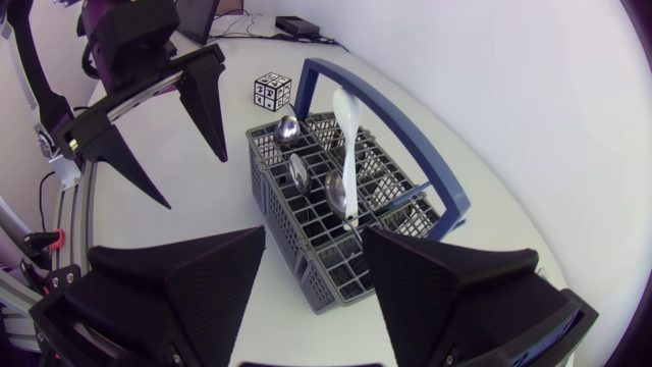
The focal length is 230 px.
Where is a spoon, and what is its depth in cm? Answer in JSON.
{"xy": [347, 110], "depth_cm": 18.6}
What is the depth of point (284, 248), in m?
0.267
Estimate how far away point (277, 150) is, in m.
0.251
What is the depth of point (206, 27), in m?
0.661
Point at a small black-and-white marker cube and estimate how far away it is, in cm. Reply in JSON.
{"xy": [272, 86], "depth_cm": 45.6}
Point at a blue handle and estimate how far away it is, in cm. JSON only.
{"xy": [318, 66], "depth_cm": 21.1}
